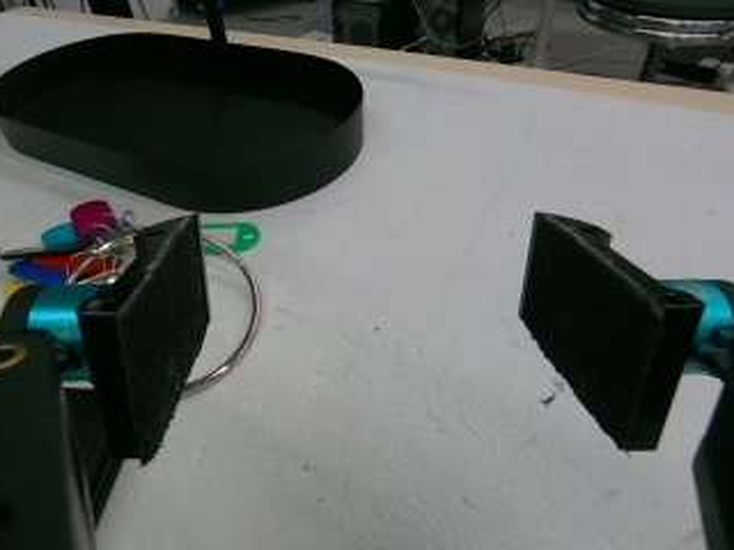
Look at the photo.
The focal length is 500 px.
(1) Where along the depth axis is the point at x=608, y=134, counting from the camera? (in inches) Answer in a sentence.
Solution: Seen from the camera, the point at x=608, y=134 lies at a depth of 12.5 in.
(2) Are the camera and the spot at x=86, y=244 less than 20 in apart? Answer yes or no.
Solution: Yes.
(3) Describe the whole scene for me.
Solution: Two dark gripper jaws with bright blue parts reach over a white work surface from either side. On the left are a black tray with rounded ends and a bunch of colourful tags with a big ring, partly hidden by the left jaw. Beyond the table's edge there are cables, dark equipment and part of a round seat or stool.
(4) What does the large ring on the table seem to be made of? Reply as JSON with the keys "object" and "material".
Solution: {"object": "large ring", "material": "metal"}
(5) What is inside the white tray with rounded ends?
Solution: The tray is black, and it looks empty.
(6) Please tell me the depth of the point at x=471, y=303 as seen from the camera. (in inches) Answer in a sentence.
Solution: From where the picture was taken, the point at x=471, y=303 is about 8.7 in away.
